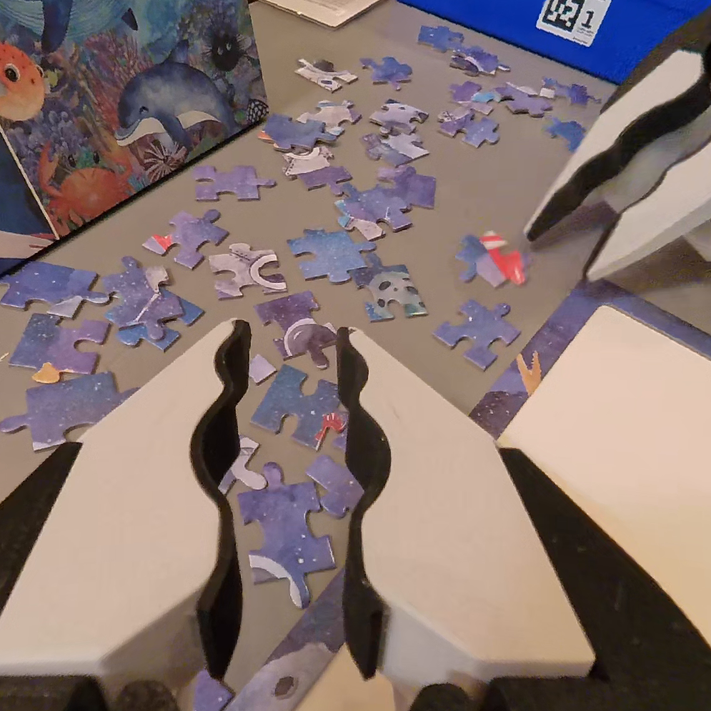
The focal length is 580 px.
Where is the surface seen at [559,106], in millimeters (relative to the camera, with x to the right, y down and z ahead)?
(128, -159, 403)

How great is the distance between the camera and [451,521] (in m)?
0.082

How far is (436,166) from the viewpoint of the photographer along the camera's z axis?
338mm

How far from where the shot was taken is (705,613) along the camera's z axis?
19.4 centimetres

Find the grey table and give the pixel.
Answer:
[657, 166]

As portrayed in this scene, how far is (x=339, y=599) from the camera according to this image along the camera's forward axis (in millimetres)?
175

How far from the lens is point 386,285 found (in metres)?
0.268

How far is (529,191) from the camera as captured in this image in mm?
335

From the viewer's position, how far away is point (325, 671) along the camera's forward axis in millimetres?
161

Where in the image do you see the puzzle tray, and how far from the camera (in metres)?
(694, 523), 0.216 metres

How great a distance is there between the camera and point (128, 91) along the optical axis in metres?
0.261
